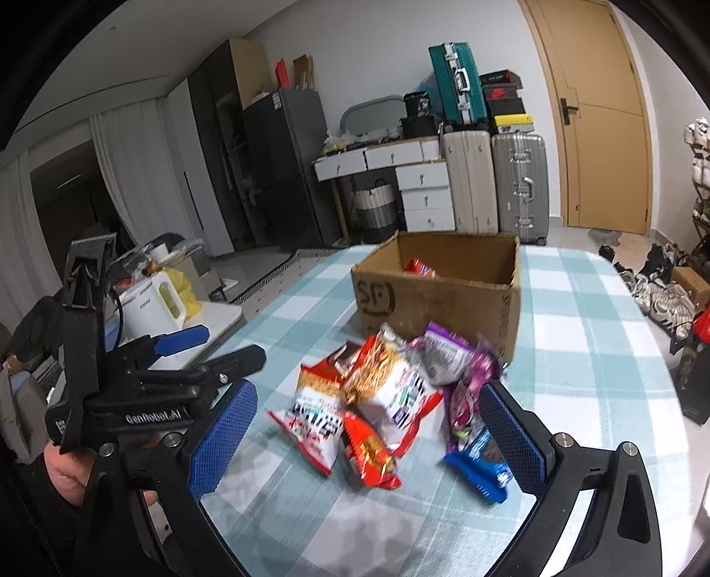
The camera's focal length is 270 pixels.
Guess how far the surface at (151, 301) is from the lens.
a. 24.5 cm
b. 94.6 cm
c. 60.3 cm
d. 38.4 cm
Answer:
c.
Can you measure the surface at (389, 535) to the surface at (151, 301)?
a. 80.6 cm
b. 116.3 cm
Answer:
a.
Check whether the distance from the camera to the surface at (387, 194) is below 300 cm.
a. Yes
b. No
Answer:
a.
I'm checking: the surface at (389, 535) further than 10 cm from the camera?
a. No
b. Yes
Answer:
b.
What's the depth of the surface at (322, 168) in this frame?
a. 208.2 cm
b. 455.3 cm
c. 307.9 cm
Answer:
a.
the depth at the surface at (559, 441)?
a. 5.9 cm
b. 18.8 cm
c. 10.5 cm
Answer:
a.
